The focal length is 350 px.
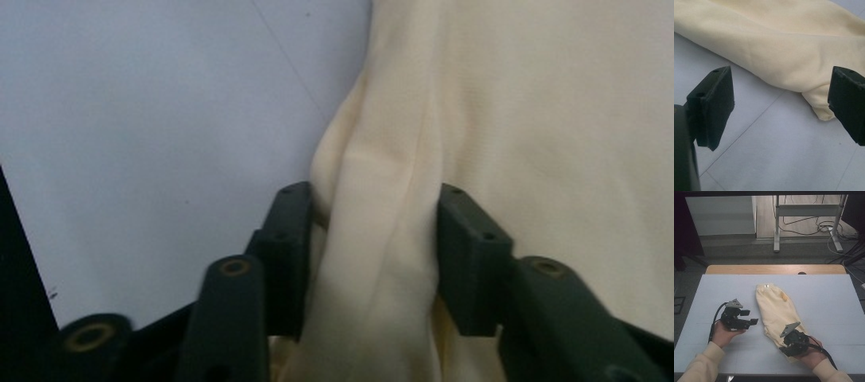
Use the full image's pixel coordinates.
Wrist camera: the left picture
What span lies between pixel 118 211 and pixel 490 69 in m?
0.13

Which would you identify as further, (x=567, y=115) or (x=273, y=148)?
(x=273, y=148)

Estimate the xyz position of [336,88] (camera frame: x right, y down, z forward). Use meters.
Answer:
(0.000, -0.038, 0.129)

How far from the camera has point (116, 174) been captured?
124mm

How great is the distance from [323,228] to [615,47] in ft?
0.36

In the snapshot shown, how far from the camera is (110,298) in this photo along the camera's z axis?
0.12 m

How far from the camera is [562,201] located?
96 millimetres

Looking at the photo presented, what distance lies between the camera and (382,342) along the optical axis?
0.08 m

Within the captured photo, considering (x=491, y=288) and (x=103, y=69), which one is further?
(x=103, y=69)

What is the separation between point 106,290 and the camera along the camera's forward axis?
0.379 feet

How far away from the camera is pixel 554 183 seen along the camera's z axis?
9.7cm

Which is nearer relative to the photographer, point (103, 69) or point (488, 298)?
point (488, 298)

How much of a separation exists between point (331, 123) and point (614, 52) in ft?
0.30

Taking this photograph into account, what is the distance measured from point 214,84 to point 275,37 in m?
0.03

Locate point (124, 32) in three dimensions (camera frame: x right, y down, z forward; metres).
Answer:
(-0.084, -0.063, 0.136)

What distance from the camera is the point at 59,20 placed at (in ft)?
0.45

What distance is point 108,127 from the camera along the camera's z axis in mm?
128

